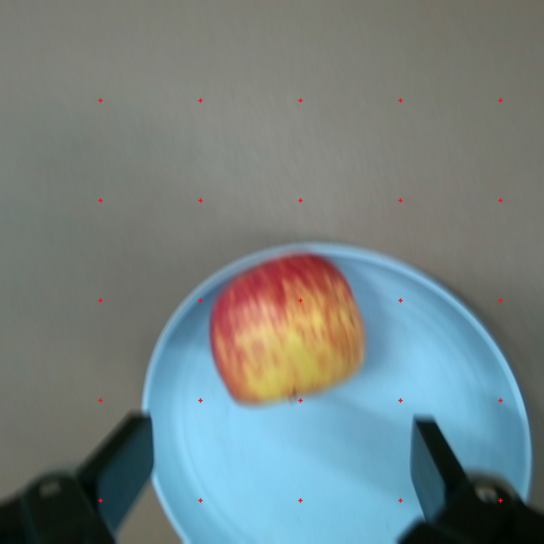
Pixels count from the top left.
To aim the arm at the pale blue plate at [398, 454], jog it 5.7 centimeters right and 3.8 centimeters down.
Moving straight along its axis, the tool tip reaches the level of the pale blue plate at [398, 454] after 6.4 centimeters.
